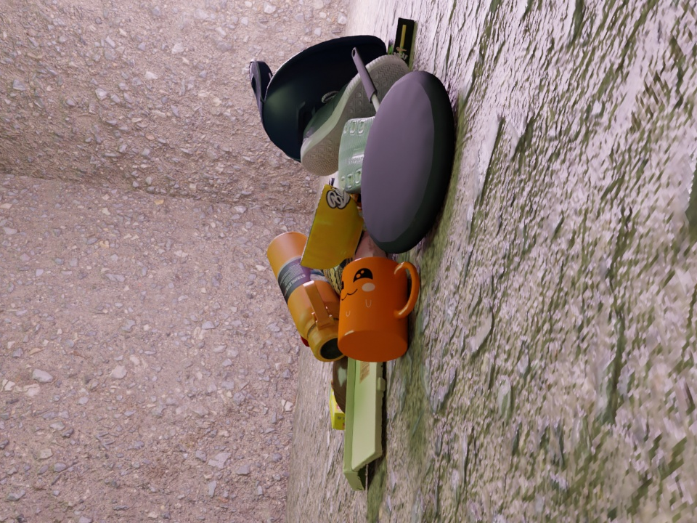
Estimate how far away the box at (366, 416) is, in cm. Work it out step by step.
Edges: (366, 362), (361, 490)
Physical size parallel to the image plane: about 17.0 cm
Size in pixels = sqrt((366 - 361)^2 + (490 - 362)^2) = 128 px
Focal length: about 670 px
Distance from the camera = focal length * physical size / size in pixels = 670 * 17.0 / 128 = 89.0 cm
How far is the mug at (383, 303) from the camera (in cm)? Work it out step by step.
Edges: (378, 256), (378, 362)
Physical size parallel to the image plane: about 11.9 cm
Size in pixels = 362 - 256 = 106 px
Distance from the camera = focal length * physical size / size in pixels = 670 * 11.9 / 106 = 75.2 cm
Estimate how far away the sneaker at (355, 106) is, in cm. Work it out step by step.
Edges: (393, 54), (308, 171)
Physical size parallel to the image plane: about 21.8 cm
Size in pixels = sqrt((393 - 308)^2 + (171 - 54)^2) = 145 px
Distance from the camera = focal length * physical size / size in pixels = 670 * 21.8 / 145 = 100.7 cm
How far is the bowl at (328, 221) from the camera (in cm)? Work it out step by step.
Edges: (343, 191), (320, 269)
Physical size parallel to the image plane: about 11.2 cm
Size in pixels = sqrt((343 - 320)^2 + (269 - 191)^2) = 81 px
Distance from the camera = focal length * physical size / size in pixels = 670 * 11.2 / 81 = 92.6 cm
